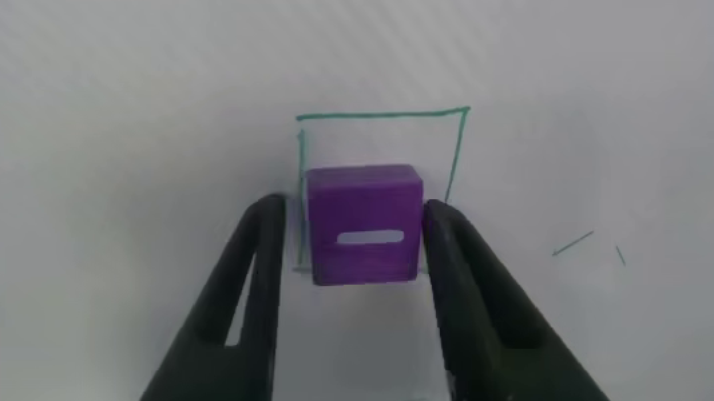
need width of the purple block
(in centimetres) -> 3.3
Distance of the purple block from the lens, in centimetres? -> 12.7
